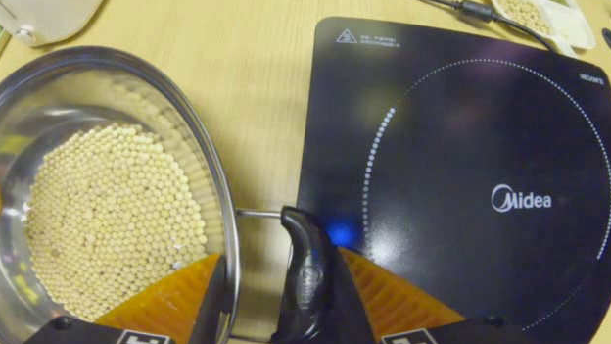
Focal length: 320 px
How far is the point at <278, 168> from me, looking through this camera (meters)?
roughly 0.228 meters
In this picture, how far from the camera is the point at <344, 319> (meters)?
roughly 0.093 meters
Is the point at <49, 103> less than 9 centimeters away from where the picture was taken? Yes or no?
no
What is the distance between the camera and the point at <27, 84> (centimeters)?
roughly 14.6 centimeters
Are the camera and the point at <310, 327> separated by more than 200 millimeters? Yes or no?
no
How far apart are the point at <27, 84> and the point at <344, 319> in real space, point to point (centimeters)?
roughly 23.8 centimeters
